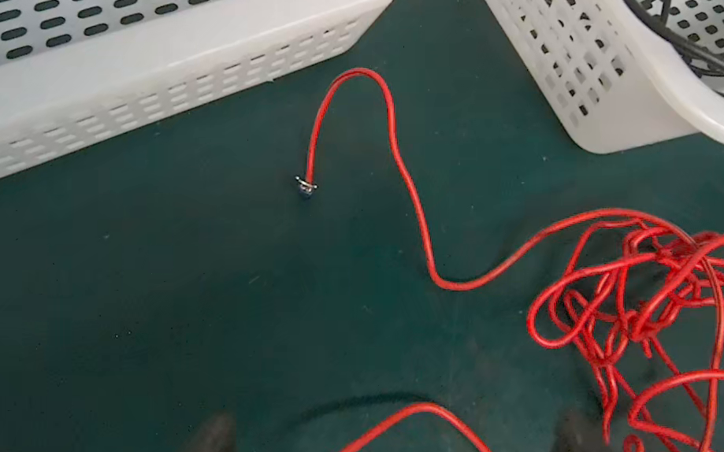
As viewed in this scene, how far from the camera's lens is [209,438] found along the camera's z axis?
9.7cm

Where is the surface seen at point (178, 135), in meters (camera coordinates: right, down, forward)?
(-0.081, -0.039, 0.238)

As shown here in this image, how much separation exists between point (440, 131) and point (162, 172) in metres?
0.128

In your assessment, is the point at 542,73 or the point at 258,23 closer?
the point at 258,23

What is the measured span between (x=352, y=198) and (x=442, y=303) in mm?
59

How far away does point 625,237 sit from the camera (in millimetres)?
237

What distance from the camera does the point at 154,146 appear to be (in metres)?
0.235

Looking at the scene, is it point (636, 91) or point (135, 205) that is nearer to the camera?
point (636, 91)

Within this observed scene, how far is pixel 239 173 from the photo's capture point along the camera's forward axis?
0.780 ft

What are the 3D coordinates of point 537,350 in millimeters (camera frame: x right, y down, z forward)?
(77, 49, 236)

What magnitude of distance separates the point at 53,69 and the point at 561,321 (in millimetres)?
210

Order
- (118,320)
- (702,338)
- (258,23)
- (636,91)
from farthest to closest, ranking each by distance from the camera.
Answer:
(702,338)
(118,320)
(636,91)
(258,23)

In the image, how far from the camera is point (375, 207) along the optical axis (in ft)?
0.795

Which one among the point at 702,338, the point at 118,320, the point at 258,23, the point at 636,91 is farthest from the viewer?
the point at 702,338

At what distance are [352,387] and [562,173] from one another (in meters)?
0.138

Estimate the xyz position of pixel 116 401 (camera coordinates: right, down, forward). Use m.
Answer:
(-0.089, 0.058, 0.210)

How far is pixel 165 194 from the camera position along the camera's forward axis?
23.1cm

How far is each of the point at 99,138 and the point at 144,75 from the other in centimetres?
10.3

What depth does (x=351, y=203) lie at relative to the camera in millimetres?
241

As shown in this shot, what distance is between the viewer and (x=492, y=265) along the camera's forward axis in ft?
0.797

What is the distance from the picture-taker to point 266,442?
0.213 m

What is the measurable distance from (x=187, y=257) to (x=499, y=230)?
0.451 feet

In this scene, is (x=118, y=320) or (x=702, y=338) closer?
(x=118, y=320)
